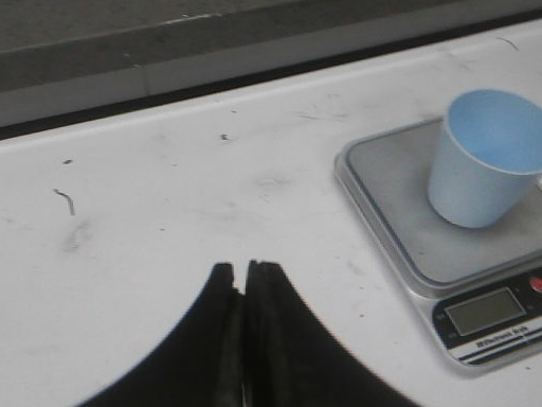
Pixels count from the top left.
Relative to the camera, point [474, 64] sits at a depth of 57.3 cm.
Relative to the camera, point [149, 257] sits at a depth of 41.8 cm.
Relative to the camera, point [369, 36] sits at a depth of 54.9 cm.
Relative to the camera, point [332, 319] sits at a depth of 39.5 cm.
Relative to the camera, point [144, 354] sits at a depth of 37.2 cm.
Relative to the camera, point [468, 37] sits at a depth of 60.0 cm.
